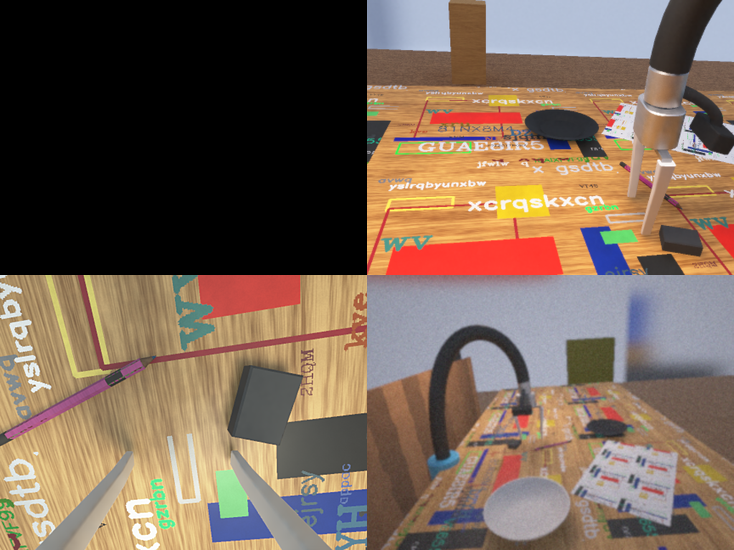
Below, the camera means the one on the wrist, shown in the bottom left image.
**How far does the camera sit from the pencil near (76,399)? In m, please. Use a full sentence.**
The pencil near (76,399) appears at a camera distance of 0.120 metres.

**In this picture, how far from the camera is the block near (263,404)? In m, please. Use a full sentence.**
The block near (263,404) sits 0.106 metres from the camera.

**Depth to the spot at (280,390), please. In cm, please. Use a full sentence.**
Relative to the camera, the spot at (280,390) sits at a depth of 10.4 centimetres.

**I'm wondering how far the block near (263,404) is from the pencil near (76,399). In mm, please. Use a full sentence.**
Going straight from the pencil near (76,399) to the block near (263,404) covers 122 millimetres.

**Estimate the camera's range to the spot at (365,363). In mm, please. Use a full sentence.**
From the lens, the spot at (365,363) is about 114 millimetres away.

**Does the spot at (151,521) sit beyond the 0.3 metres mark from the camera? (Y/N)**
N

